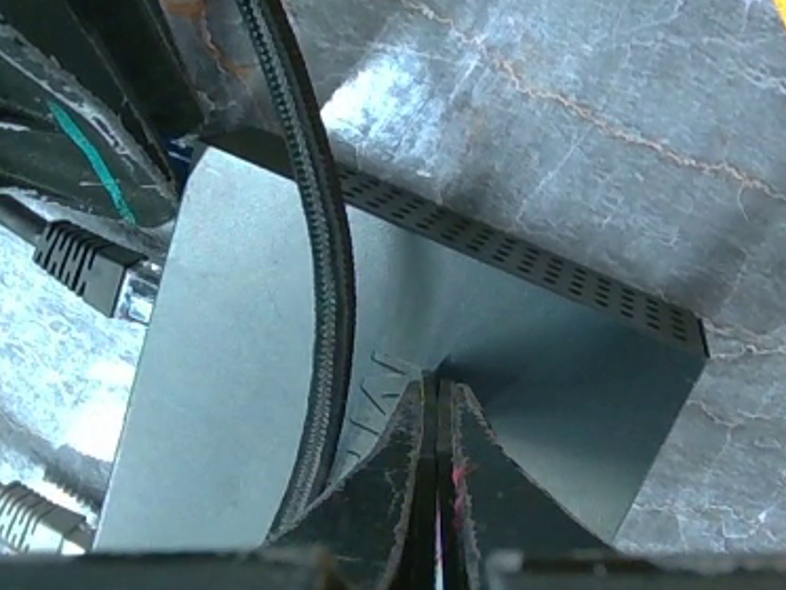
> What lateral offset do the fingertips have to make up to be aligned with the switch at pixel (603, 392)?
Roughly 0.029 metres right.
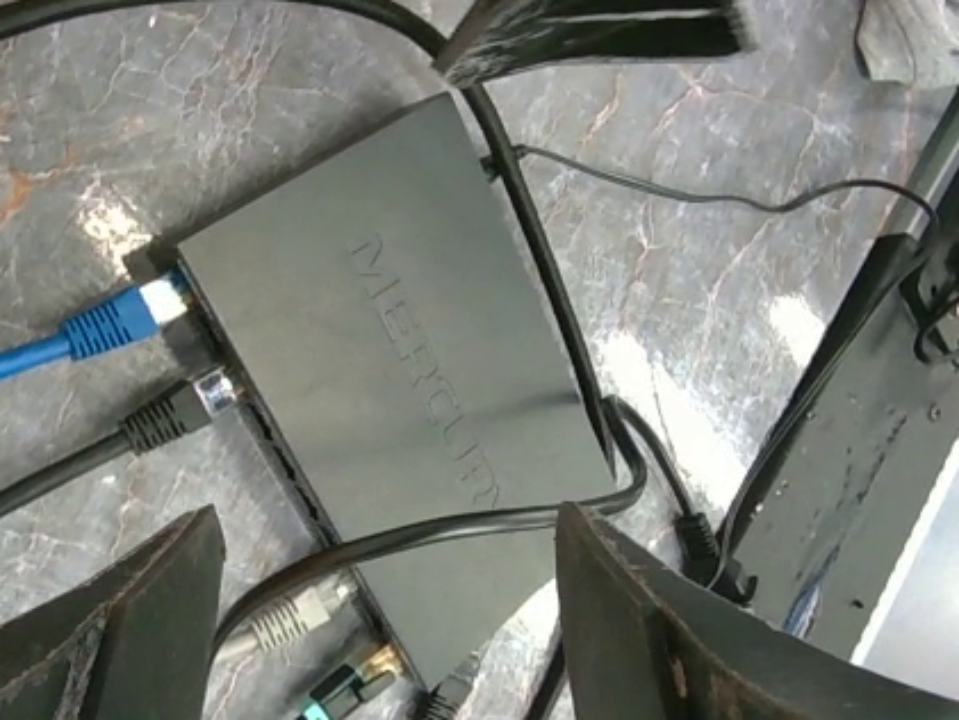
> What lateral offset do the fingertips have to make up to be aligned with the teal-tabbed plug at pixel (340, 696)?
Roughly 0.015 metres left.
